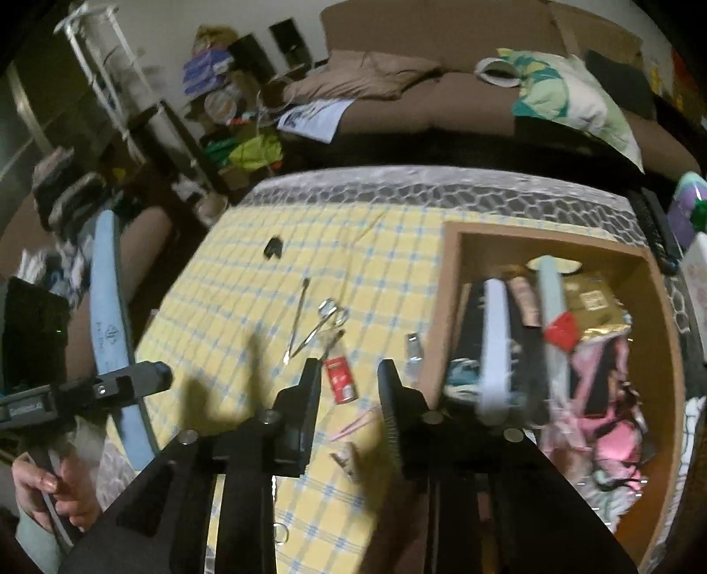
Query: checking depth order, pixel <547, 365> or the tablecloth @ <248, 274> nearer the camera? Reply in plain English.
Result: Between the tablecloth @ <248, 274> and pixel <547, 365>, the nearer to the camera turns out to be pixel <547, 365>.
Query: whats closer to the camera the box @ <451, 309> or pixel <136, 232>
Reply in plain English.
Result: Depth-wise, of the box @ <451, 309> and pixel <136, 232>, the nearer is the box @ <451, 309>.
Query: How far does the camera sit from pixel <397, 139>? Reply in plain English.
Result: Seen from the camera, pixel <397, 139> lies at a depth of 0.825 metres.
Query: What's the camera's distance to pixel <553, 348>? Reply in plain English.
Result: The distance from the camera to pixel <553, 348> comes out to 0.159 metres.
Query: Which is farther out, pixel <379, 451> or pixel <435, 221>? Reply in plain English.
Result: Comparing pixel <435, 221> and pixel <379, 451>, the more distant object is pixel <435, 221>.
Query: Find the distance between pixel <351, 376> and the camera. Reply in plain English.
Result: The depth of pixel <351, 376> is 0.268 metres.
